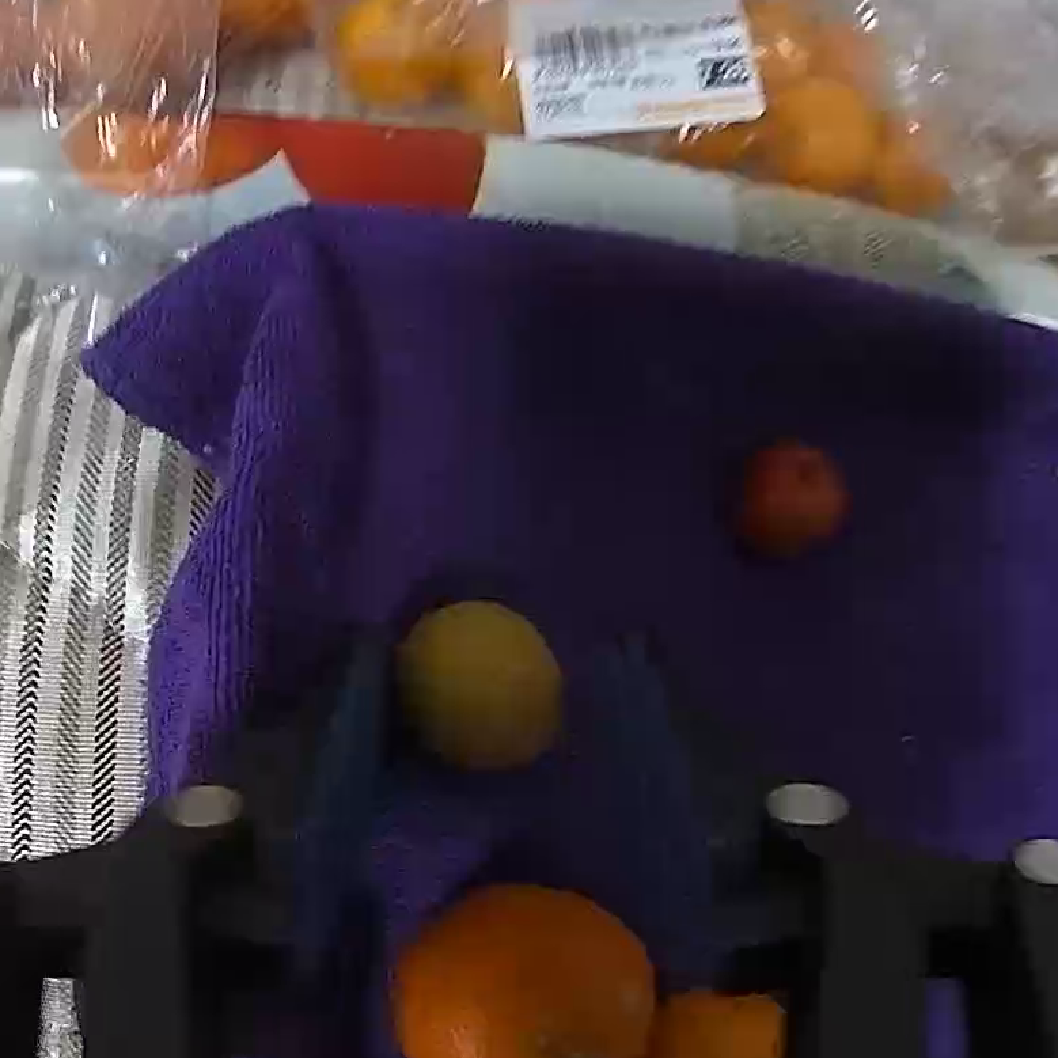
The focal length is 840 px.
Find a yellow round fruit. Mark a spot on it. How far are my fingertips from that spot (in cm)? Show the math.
Where the fingertips would meet: at (506, 652), depth ≈ 13.1 cm
Yellow round fruit: at (480, 686), depth ≈ 11.5 cm
Forward = object depth - fingertip depth = 11.5 - 13.1 = -1.6 cm
Right of the fingertips ≈ -0.4 cm
Down from the fingertips ≈ 0.1 cm
Total distance = √(forward² + right² + down²) = √((-1.6)² + (-0.4)² + 0.1²) = 1.7 cm
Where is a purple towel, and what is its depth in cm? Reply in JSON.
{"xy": [924, 414], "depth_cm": 17.4}
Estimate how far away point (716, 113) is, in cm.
18.2
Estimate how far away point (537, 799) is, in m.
0.135
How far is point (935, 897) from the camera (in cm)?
6.5
